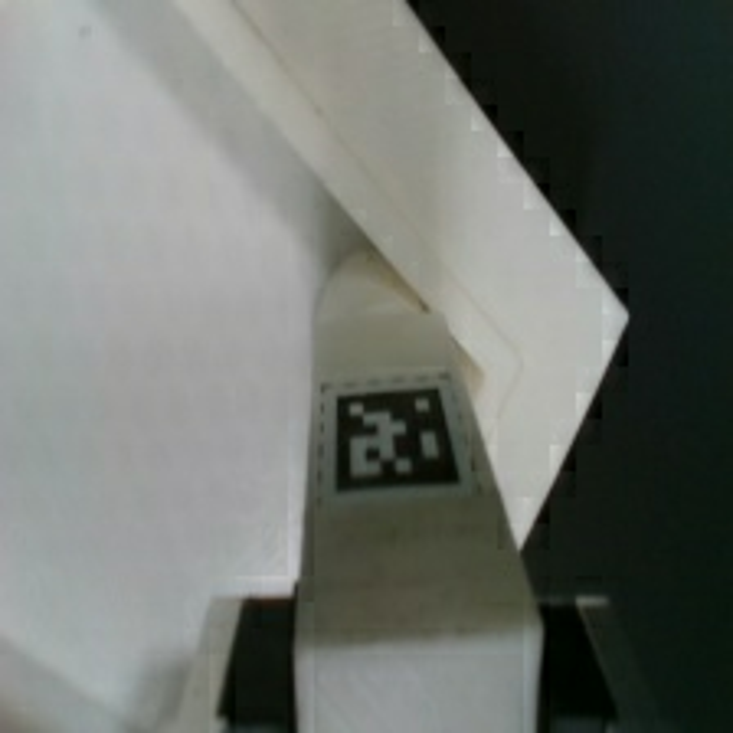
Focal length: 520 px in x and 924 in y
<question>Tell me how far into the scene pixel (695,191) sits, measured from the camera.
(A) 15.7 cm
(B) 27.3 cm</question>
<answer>(A)</answer>
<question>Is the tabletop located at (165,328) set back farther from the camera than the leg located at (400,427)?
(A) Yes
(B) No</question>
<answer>(A)</answer>
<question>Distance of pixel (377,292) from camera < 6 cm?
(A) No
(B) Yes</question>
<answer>(A)</answer>
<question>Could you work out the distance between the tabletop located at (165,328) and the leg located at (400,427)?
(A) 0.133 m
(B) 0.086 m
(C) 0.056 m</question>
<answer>(B)</answer>
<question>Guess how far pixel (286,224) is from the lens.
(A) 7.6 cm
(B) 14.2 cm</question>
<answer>(B)</answer>
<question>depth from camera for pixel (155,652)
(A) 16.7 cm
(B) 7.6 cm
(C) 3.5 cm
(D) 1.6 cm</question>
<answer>(A)</answer>
